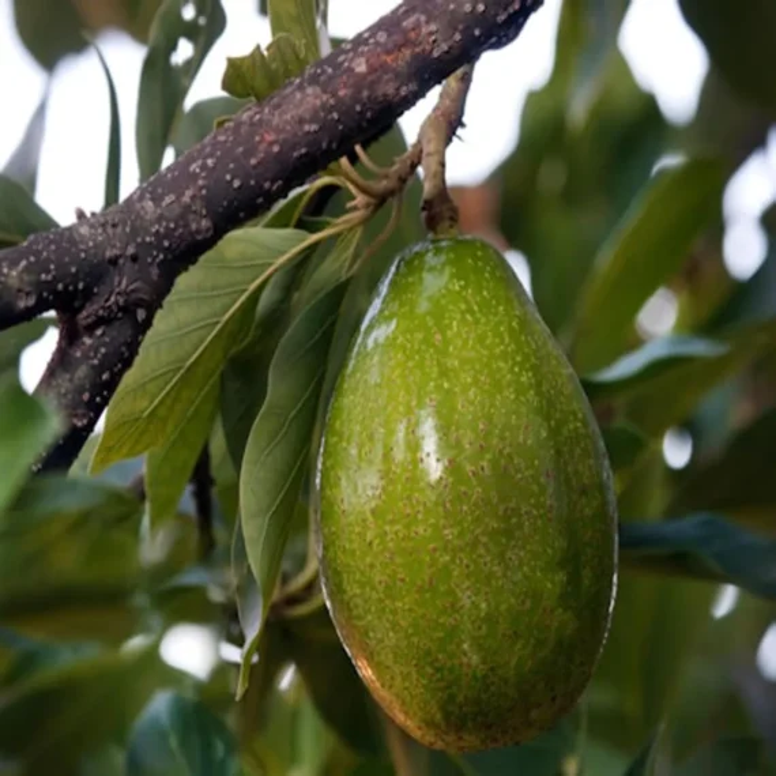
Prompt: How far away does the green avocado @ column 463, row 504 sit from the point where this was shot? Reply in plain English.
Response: From where the picture was taken, the green avocado @ column 463, row 504 is about 43.9 centimetres away.

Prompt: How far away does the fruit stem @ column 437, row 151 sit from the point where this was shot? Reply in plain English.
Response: From where the picture was taken, the fruit stem @ column 437, row 151 is about 48.5 centimetres away.

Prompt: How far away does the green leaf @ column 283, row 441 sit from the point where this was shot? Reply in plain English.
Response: From where the picture was taken, the green leaf @ column 283, row 441 is about 47.5 centimetres away.

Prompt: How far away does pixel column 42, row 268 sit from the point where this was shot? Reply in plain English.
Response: From where the picture was taken, pixel column 42, row 268 is about 42.0 centimetres away.

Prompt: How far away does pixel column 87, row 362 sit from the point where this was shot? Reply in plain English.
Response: From where the picture was taken, pixel column 87, row 362 is about 43.3 centimetres away.

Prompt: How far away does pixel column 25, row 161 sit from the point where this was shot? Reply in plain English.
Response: From where the picture was taken, pixel column 25, row 161 is about 61.2 centimetres away.

